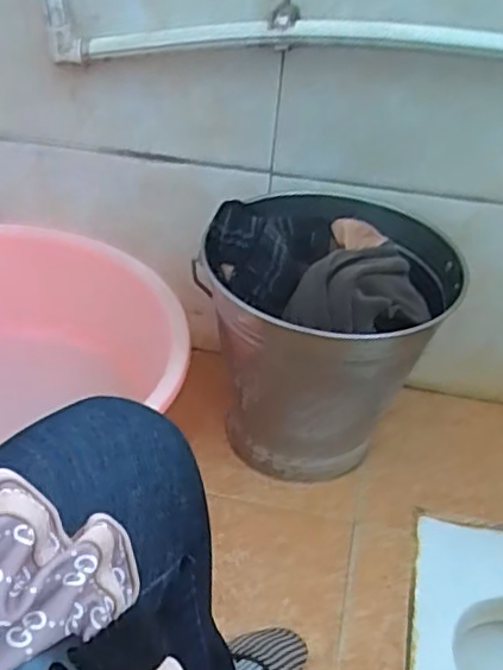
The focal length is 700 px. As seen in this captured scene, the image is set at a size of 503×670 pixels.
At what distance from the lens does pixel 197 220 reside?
1.06 m

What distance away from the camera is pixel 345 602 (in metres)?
0.79

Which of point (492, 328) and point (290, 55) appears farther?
point (492, 328)

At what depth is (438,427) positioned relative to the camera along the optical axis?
106.6 cm

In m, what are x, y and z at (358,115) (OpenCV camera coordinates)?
(0.125, -0.250, 0.942)

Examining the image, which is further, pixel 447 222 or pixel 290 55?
pixel 447 222

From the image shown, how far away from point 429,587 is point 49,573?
73.8 centimetres

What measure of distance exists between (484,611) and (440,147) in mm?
570

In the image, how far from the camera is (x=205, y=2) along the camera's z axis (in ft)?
3.30

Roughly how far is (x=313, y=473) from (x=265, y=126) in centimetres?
44.8

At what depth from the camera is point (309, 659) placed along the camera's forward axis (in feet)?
2.38

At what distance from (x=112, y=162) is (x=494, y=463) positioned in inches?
26.94

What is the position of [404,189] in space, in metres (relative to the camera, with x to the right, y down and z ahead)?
(0.195, -0.174, 0.990)

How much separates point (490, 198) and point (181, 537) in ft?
2.44

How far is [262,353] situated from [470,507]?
366mm

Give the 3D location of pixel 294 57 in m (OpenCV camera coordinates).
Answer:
(0.045, -0.305, 0.909)

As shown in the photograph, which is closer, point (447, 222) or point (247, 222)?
point (247, 222)

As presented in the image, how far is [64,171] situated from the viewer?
3.481 feet

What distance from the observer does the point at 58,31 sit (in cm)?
92.0

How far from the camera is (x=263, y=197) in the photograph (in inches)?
39.89

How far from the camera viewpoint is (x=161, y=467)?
1.206 feet
